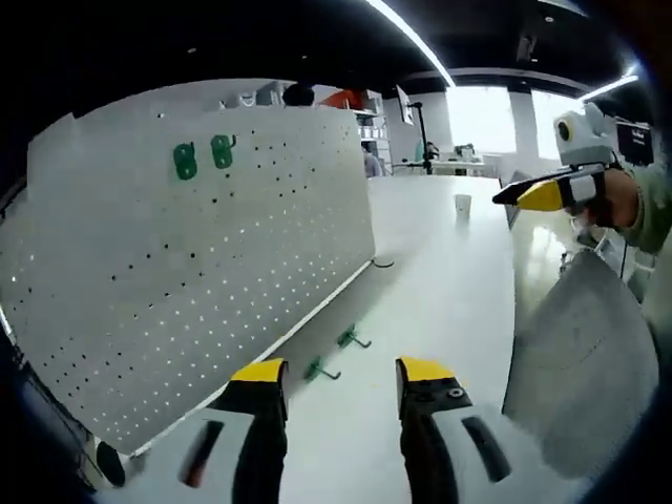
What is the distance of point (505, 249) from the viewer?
0.49m

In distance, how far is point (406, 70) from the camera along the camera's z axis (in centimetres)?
337.0

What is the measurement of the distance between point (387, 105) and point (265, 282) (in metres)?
5.82

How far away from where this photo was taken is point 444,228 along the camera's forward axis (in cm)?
67.4

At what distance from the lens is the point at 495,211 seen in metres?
0.75

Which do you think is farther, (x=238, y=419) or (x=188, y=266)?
(x=188, y=266)

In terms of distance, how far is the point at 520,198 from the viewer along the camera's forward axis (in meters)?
0.14

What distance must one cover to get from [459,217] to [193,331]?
2.796ft

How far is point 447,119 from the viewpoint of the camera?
13.708ft

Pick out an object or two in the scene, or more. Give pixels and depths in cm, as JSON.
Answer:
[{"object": "smooth white tabletop", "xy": [442, 282], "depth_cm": 42.7}, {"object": "small white cup", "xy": [464, 204], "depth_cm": 71.2}, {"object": "mounting plate", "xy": [189, 274], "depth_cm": 22.0}]

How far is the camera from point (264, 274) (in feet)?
1.02

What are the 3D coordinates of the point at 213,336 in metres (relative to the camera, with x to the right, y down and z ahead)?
(-0.171, 0.108, 0.253)

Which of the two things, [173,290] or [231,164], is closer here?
[173,290]

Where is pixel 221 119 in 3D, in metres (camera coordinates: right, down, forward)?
(-0.149, -0.172, 0.210)

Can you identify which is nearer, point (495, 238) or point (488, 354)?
point (488, 354)

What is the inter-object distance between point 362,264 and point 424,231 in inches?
11.18

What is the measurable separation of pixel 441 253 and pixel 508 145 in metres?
5.41

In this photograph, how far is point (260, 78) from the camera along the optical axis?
7.917ft
